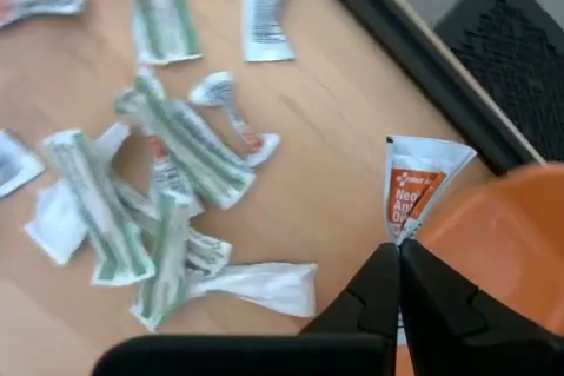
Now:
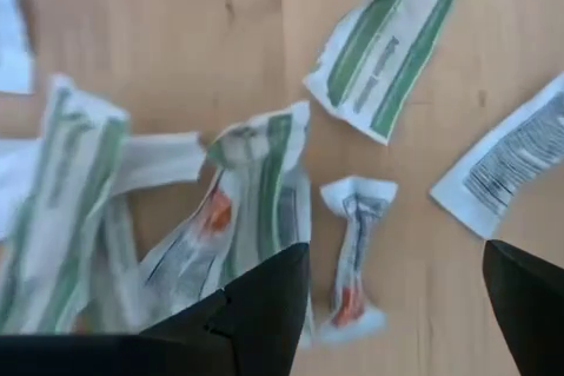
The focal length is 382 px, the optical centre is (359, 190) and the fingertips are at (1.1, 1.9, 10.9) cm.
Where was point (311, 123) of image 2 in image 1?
[158, 75]
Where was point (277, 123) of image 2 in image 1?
[137, 84]
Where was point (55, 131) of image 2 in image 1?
[61, 157]
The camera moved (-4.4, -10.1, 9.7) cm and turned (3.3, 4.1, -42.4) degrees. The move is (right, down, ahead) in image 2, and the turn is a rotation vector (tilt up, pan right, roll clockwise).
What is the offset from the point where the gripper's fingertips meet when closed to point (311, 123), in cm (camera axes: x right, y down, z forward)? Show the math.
In image 1: (158, 75)
Lens distortion: small
With the camera's turn undone = (158, 75) rotated by (-3.3, -4.1, 42.4) degrees = (255, -21)
Shift in y = -21 - 123 = -144 px
Pixels from centre = -21 - 190 = -211 px
Depth = (focal length × move down - pixels from centre × move ahead) / shift = (382 × (-10.1) - (-211) × 9.7) / (-144) = (-3858.2 - (-2046.7)) / (-144) = -1811.5 / (-144) = 12.6 cm
Right of the camera = (x - centre x) × depth / focal length = (311 - 359) × 12.6 / 382 = -1.6 cm
Down from the camera = (y - centre y) × depth / focal length = (123 - 190) × 12.6 / 382 = -2.2 cm
Offset = (right, down, depth) - fingertips = (-1.6, -2.2, 12.6) - (1.1, 1.9, 10.9) = (-2.7, -4.1, 1.7) cm
Would closing now pinch that exact spot? no
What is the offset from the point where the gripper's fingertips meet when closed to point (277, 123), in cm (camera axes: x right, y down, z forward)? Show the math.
In image 1: (137, 84)
Lens distortion: small
With the camera's turn undone = (137, 84) rotated by (-3.3, -4.1, 42.4) degrees = (233, -30)
Shift in y = -30 - 123 = -153 px
Pixels from centre = -30 - 190 = -220 px
Depth = (focal length × move down - pixels from centre × move ahead) / shift = (382 × (-10.1) - (-220) × 9.7) / (-153) = (-3858.2 - (-2134)) / (-153) = -1724.2 / (-153) = 11.3 cm
Right of the camera = (x - centre x) × depth / focal length = (277 - 359) × 11.3 / 382 = -2.4 cm
Down from the camera = (y - centre y) × depth / focal length = (123 - 190) × 11.3 / 382 = -2.0 cm
Offset = (right, down, depth) - fingertips = (-2.4, -2.0, 11.3) - (1.1, 1.9, 10.9) = (-3.5, -3.9, 0.4) cm
Would closing now pinch that exact spot? no
